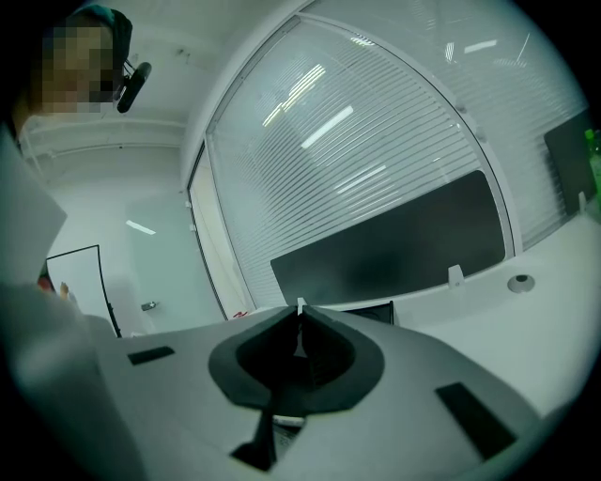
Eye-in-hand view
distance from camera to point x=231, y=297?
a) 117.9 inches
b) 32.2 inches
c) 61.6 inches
c
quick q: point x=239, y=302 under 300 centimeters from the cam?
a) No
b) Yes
b
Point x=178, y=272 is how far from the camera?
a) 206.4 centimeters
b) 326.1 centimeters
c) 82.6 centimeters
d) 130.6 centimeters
d
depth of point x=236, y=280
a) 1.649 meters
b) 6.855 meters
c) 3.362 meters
a
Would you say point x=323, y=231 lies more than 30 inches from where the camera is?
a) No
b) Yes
a
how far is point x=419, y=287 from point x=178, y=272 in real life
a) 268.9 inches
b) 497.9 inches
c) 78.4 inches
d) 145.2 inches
c
